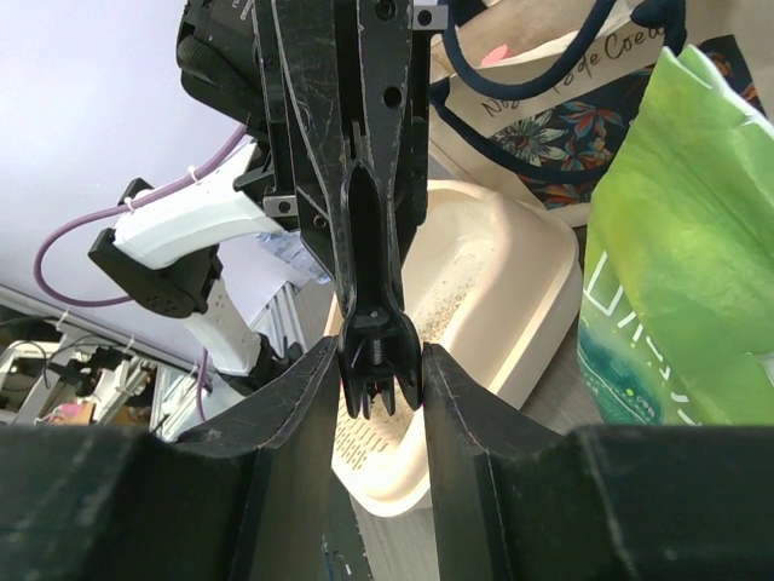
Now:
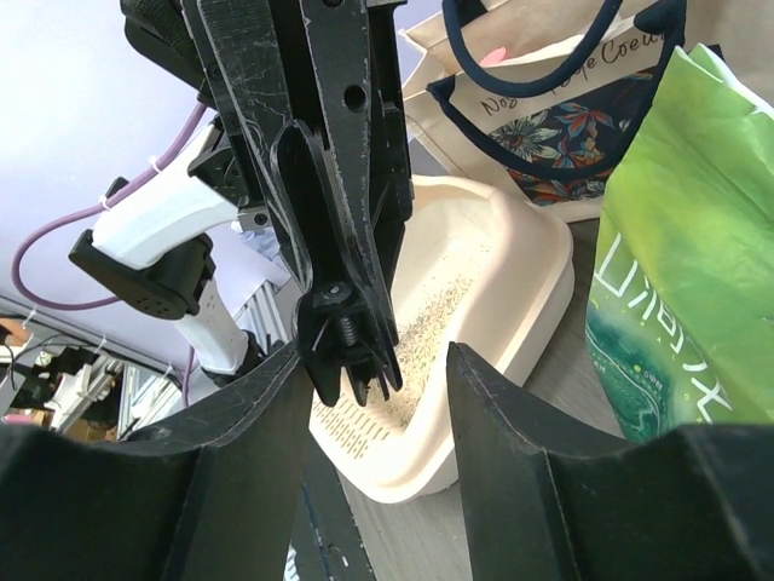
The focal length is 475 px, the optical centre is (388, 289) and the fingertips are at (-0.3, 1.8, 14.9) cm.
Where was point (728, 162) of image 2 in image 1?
[716, 178]
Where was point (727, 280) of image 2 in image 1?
[712, 307]
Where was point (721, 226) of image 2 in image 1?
[708, 248]
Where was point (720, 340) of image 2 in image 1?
[699, 374]
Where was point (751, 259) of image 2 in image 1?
[739, 285]
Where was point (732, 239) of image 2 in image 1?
[720, 262]
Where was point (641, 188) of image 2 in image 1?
[626, 201]
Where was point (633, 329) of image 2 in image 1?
[624, 351]
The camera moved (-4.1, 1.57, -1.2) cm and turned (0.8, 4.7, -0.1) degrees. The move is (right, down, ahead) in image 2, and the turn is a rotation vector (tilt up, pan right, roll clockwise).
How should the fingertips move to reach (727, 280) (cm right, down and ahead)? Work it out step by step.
Match in image 1: (712, 307)
Lens distortion: small
Without the rotation = (712, 307) rotated by (-0.8, -4.7, 0.1) degrees = (658, 313)
Disparity in x = 658 - 727 = -69 px
Pixels from centre = 658 - 388 = 270 px
Depth = (focal length * move right - pixels from centre * move ahead) / disparity = (475 * (-4.1) - 270 * (-1.2)) / (-69) = (-1947.5 - (-324)) / (-69) = -1623.5 / (-69) = 23.5 cm
Right of the camera: about 17.0 cm
Down from the camera: about -0.5 cm
Offset = (right, down, depth) - fingertips = (17.0, -0.5, 23.5) - (-0.3, 1.8, 14.9) = (17.3, -2.3, 8.6) cm
If I closed now, would that point be between the fingertips? no
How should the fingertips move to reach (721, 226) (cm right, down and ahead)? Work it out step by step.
Match in image 1: (708, 248)
Lens distortion: small
Without the rotation = (708, 248) rotated by (-0.8, -4.7, 0.1) degrees = (654, 257)
Disparity in x = 654 - 721 = -67 px
Pixels from centre = 654 - 388 = 266 px
Depth = (focal length * move right - pixels from centre * move ahead) / disparity = (475 * (-4.1) - 266 * (-1.2)) / (-67) = (-1947.5 - (-319.2)) / (-67) = -1628.3 / (-67) = 24.3 cm
Right of the camera: about 17.2 cm
Down from the camera: about -3.3 cm
Offset = (right, down, depth) - fingertips = (17.2, -3.3, 24.3) - (-0.3, 1.8, 14.9) = (17.5, -5.1, 9.4) cm
If I closed now, would that point be between the fingertips? no
